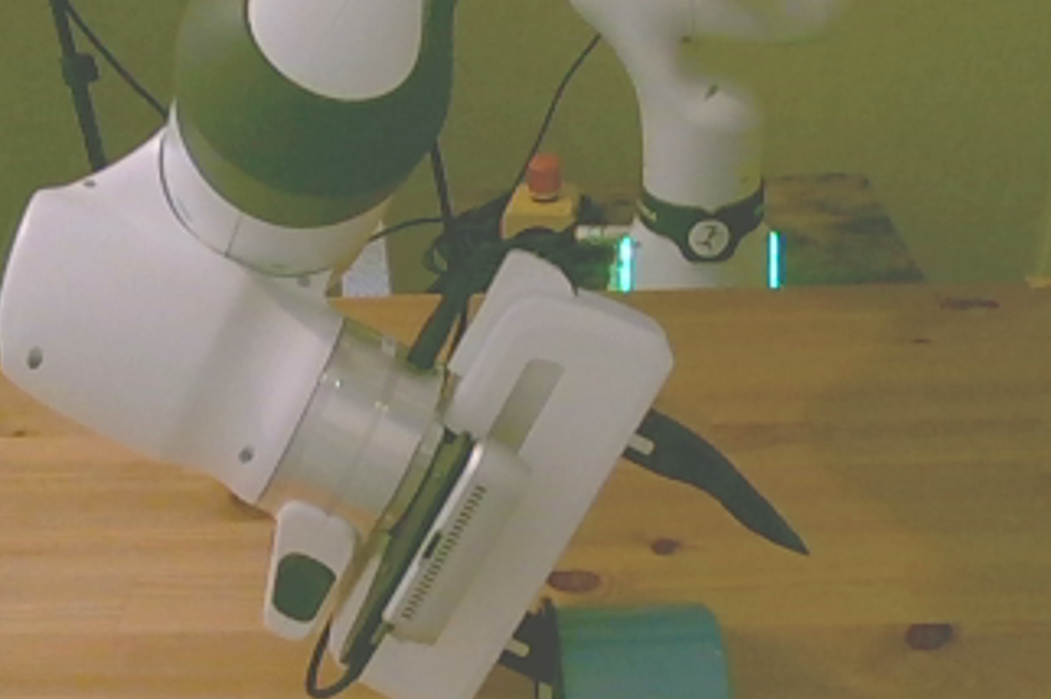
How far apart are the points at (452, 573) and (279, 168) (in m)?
0.191
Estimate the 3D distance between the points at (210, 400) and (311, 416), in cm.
3.9
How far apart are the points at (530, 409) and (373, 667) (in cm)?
13.5
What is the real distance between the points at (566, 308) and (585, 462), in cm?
6.7
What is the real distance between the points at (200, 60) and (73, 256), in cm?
9.0
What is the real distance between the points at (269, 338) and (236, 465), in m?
0.052
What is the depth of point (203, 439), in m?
0.495
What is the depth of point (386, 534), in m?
0.535
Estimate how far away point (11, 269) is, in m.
0.474
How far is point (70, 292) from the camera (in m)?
0.473
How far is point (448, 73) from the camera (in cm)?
47.6
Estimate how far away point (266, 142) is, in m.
0.445
